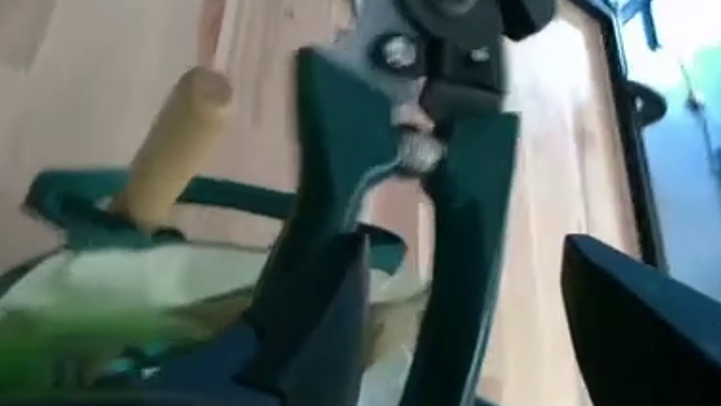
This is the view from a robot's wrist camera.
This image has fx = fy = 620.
Q: Can you tell how far the light wooden tool handle @ <174, 133> is from the camera? Answer in cm.
A: about 17.5 cm
Q: So how far away from us is the spot at <670, 60> in this picture? Answer in cm.
A: about 314.4 cm
Q: how much further is the spot at <672, 96> than the spot at <37, 190> from the cam
Answer in cm.
A: about 281.5 cm
Q: Measure how much further back the spot at <203, 106> is relative to the spot at <454, 159>. Answer in cm.
A: about 3.2 cm
Q: Which one is farther, camera-wise: the spot at <16, 22> or the spot at <532, 301>?
A: the spot at <532, 301>
